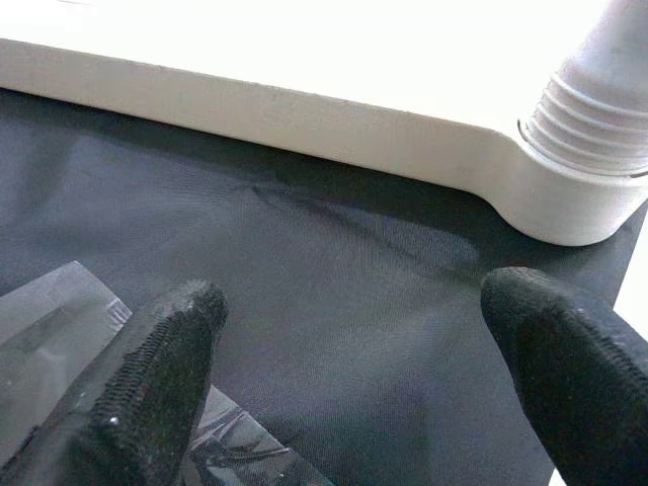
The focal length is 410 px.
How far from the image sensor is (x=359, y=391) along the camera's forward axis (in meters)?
0.12

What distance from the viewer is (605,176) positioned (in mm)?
120

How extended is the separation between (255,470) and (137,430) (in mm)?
61

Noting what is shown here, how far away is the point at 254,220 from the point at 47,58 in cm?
14.0

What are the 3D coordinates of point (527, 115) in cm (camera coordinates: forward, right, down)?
(13.4, 6.5, -4.1)

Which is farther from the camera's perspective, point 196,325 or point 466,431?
point 466,431

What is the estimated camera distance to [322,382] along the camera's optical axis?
0.12m

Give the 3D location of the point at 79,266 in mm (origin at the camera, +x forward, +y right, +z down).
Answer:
(156, -95, 9)

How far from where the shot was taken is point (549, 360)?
7.5 centimetres

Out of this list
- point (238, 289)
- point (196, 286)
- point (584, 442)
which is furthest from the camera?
point (238, 289)

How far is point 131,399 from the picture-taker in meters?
0.06

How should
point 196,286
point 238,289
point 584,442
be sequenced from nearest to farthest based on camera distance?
point 584,442 < point 196,286 < point 238,289

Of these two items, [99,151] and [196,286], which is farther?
[99,151]

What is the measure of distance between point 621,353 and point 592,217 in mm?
83

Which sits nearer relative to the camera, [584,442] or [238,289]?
[584,442]

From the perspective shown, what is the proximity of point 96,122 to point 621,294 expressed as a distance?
243mm

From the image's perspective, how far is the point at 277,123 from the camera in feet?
0.57

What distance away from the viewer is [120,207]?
0.578 ft

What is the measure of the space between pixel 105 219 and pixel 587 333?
172mm

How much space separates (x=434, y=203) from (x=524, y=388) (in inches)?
4.01

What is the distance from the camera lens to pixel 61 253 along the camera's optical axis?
0.16 metres

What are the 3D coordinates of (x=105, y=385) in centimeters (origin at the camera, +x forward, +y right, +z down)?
(6.1, -3.3, 2.1)

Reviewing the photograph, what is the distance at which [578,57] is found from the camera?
0.11 m
